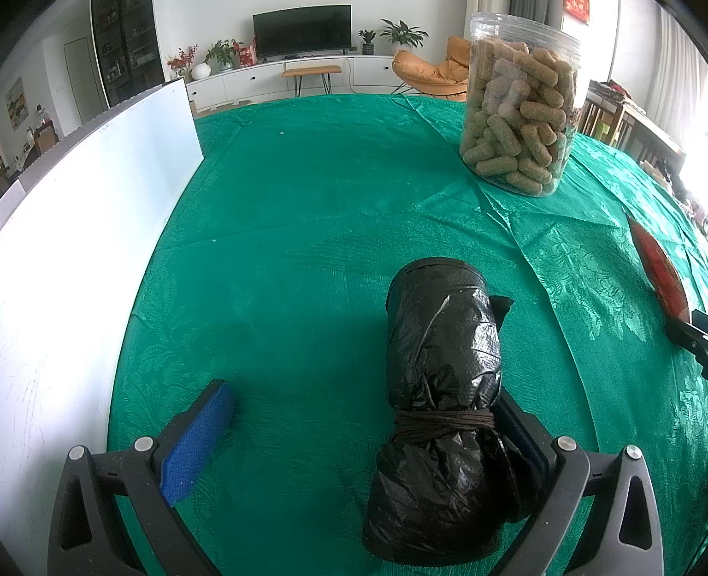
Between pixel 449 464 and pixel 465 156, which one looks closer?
pixel 449 464

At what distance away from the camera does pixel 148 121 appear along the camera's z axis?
146 millimetres

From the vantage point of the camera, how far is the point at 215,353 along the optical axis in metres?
0.125

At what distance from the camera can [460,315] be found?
0.290 ft

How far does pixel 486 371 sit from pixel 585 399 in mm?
89

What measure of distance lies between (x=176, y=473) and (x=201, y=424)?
0.91 inches

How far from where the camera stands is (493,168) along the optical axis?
207 mm

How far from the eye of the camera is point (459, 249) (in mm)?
168

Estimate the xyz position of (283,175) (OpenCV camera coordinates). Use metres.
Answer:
(-0.060, -0.096, 0.224)

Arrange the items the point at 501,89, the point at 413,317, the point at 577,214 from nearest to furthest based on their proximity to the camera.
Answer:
1. the point at 413,317
2. the point at 501,89
3. the point at 577,214

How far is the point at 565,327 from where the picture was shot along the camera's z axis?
131 mm

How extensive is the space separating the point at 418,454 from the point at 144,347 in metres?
0.147

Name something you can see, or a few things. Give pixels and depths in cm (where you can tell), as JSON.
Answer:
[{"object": "white board", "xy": [72, 223]}, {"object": "green tablecloth", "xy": [303, 261], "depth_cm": 16.2}]

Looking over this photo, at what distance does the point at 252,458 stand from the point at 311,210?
0.157m

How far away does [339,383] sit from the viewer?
118 millimetres

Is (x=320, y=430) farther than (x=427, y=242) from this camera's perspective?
No

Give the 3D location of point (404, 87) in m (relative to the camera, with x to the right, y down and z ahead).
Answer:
(0.471, -1.871, 2.139)

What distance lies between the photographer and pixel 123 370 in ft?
0.377
